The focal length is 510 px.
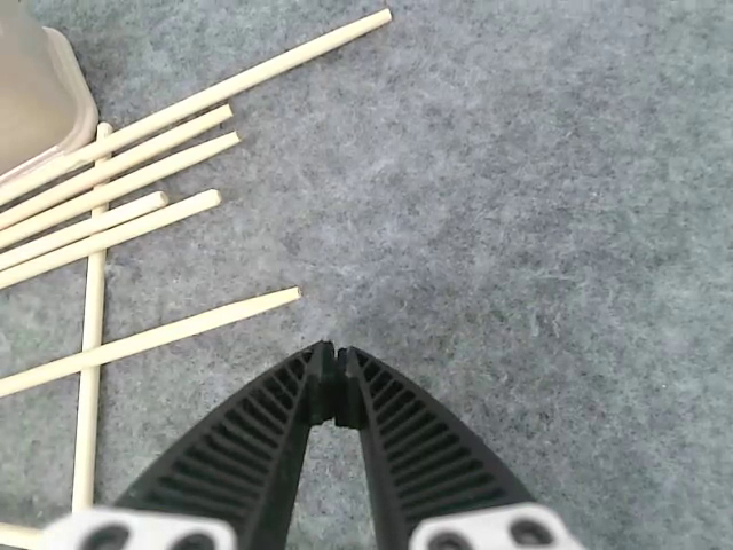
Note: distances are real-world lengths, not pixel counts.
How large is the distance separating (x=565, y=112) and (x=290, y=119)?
0.315 ft

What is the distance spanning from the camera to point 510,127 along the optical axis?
0.17 meters

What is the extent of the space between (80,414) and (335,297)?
0.09 meters

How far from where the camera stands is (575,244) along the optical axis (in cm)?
15.9

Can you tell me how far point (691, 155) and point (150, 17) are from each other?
0.21 metres

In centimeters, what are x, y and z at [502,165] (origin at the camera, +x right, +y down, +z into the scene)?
(4.1, -3.6, 17.1)

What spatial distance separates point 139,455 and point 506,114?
16.3 cm

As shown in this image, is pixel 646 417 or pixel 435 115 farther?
pixel 435 115

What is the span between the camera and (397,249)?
0.551 ft

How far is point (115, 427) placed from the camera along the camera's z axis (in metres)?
0.17

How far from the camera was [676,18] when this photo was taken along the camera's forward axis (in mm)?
176

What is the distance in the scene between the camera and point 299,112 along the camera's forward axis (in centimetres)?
19.0

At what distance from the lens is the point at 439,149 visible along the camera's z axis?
0.18 m

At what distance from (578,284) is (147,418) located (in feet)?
0.46

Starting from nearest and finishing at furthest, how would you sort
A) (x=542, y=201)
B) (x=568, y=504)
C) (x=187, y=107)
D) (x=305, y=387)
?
1. (x=305, y=387)
2. (x=568, y=504)
3. (x=542, y=201)
4. (x=187, y=107)

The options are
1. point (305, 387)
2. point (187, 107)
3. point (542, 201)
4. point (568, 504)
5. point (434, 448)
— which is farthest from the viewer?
point (187, 107)

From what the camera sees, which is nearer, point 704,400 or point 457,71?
point 704,400

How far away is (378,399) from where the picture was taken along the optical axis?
109mm

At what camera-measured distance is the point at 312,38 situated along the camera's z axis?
20.0cm

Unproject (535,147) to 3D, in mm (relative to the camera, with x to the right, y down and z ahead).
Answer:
(52, -42, 171)

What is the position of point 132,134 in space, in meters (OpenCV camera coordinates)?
(-0.091, -0.052, 0.192)

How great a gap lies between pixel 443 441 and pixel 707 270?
10.6 cm

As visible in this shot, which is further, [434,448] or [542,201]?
[542,201]
